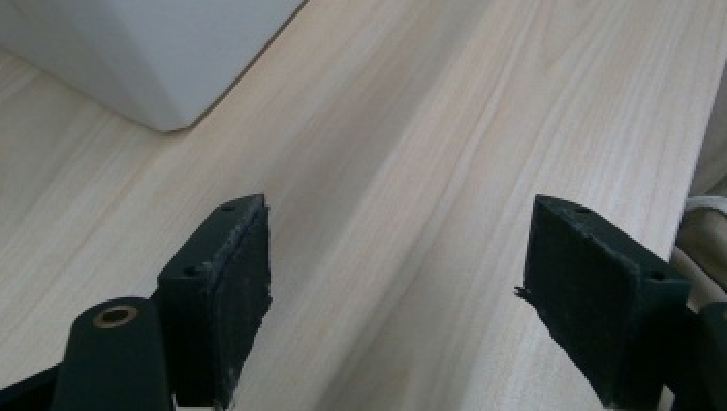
(1) How much further from the lens than point x=108, y=323 is point x=151, y=145, in millimetres?
Solution: Close to 113 millimeters.
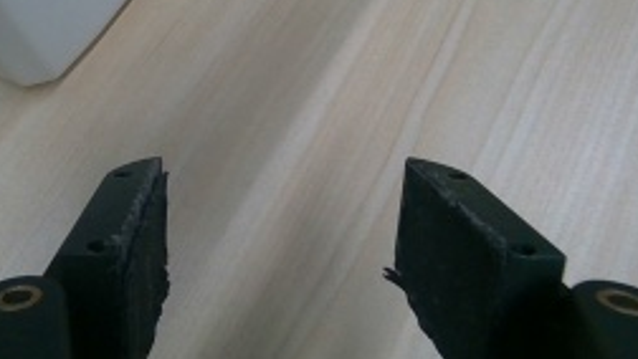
(2) How much further from the lens than point x=464, y=286 is point x=375, y=297, in millimetres?
Solution: Close to 72 millimeters.
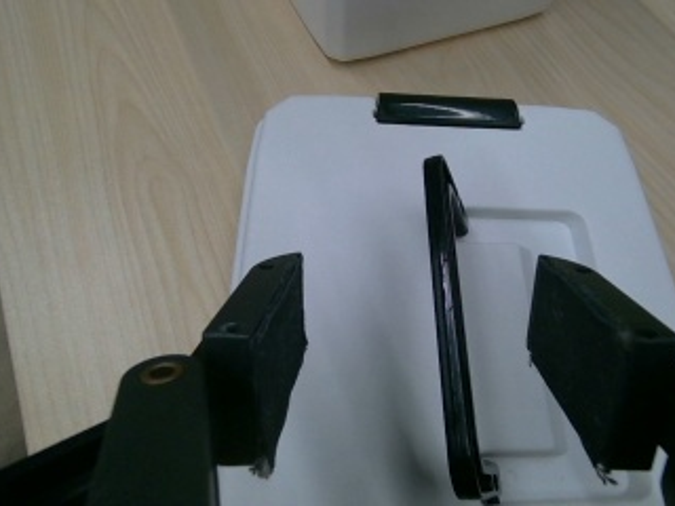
(3) How much further from the lens than point x=657, y=378 is point x=349, y=283, in millimetres?
Solution: Close to 111 millimeters.
